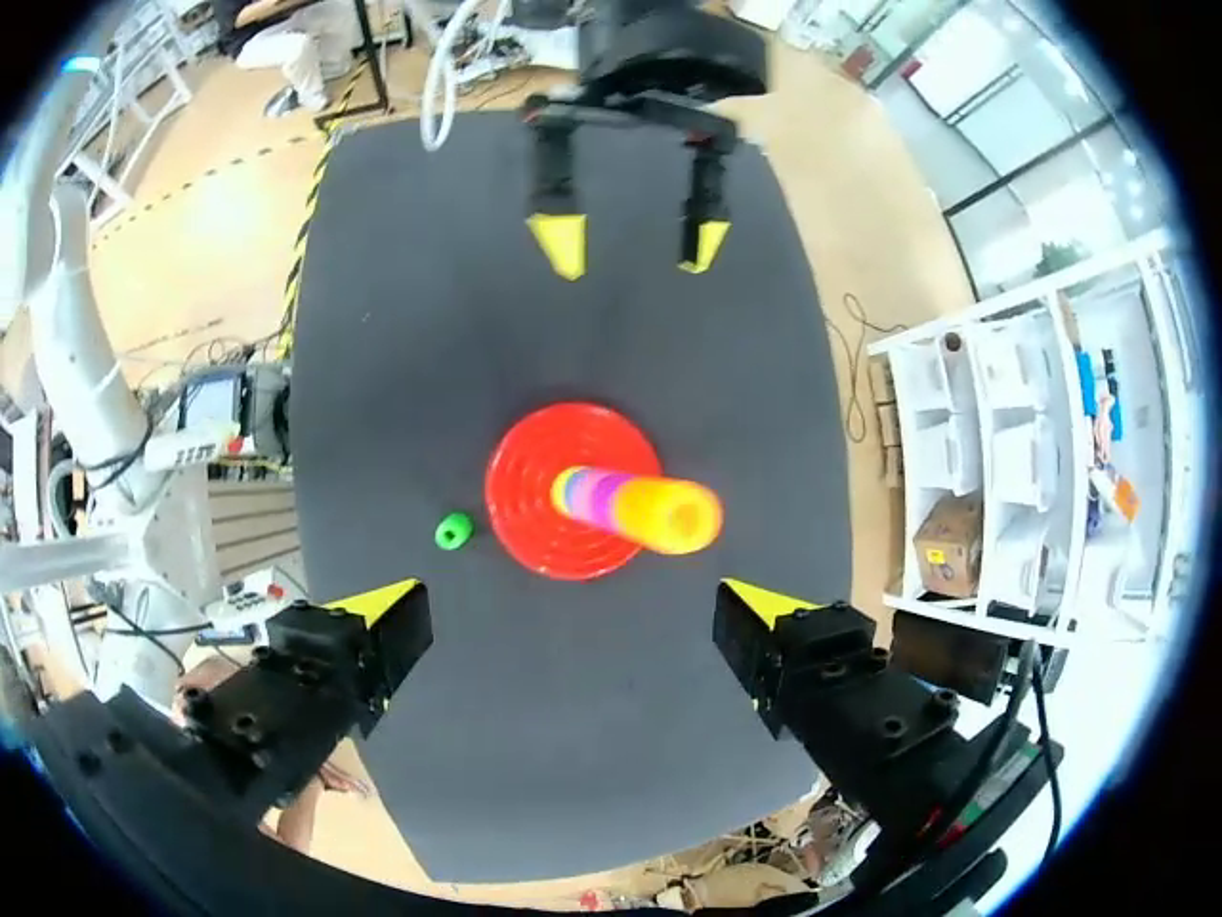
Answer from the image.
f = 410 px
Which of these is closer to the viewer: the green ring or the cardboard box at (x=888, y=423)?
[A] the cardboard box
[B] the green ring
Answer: B
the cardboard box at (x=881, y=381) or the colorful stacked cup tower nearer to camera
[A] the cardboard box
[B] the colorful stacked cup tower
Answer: B
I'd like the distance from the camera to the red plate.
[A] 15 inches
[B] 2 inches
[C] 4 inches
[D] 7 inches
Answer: A
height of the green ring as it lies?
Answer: 2 inches
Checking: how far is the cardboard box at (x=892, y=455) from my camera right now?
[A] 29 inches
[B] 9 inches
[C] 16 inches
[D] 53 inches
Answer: D
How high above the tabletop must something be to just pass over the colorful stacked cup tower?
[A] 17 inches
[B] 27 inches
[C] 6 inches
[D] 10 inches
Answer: D
